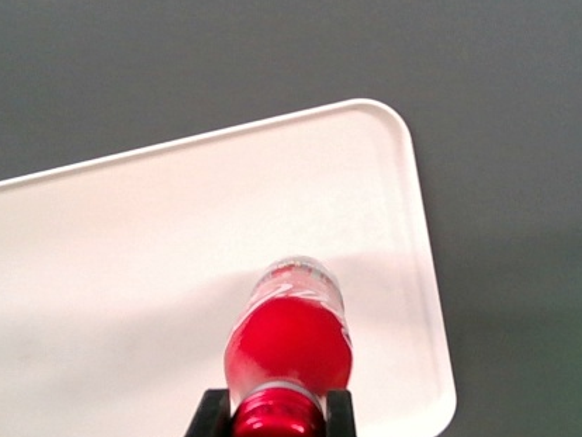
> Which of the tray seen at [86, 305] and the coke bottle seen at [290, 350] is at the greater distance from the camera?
tray
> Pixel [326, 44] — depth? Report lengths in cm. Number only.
35.2
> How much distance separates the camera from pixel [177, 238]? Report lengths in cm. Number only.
37.8
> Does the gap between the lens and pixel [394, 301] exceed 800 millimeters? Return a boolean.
false
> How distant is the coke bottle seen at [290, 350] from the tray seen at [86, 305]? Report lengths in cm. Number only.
27.2
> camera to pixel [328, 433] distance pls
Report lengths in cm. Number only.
12.2
